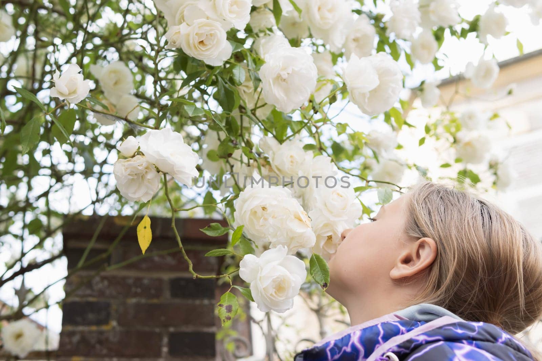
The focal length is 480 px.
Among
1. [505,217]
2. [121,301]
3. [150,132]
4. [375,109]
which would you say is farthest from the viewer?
[121,301]

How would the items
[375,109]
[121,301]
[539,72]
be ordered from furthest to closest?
[539,72] → [121,301] → [375,109]

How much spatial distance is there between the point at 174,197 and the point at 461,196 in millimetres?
1404

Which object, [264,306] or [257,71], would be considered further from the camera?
[257,71]

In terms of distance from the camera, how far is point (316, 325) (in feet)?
13.5

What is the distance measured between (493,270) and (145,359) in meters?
0.96

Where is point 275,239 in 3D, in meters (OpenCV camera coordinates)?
(0.01, 0.10, 0.80)

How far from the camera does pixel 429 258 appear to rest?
41.2 inches

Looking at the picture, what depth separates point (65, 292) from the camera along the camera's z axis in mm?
1422

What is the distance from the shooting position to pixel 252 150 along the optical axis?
1.01 metres

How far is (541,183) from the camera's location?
168 inches

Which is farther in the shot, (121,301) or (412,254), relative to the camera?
(121,301)

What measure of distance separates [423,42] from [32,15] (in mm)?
1207

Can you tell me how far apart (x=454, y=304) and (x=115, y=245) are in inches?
37.9

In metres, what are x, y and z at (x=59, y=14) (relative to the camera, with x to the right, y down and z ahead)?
(-0.72, -0.56, 1.64)

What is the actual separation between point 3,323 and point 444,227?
258 cm

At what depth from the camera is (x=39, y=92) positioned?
152 cm

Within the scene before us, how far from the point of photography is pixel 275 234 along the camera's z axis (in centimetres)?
80

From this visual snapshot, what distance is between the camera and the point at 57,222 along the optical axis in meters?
2.27

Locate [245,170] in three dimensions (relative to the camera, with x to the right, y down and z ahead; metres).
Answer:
(-0.05, -0.02, 1.01)

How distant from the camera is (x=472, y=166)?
2736 millimetres

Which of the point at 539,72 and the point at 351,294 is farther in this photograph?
the point at 539,72

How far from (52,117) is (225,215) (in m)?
0.33
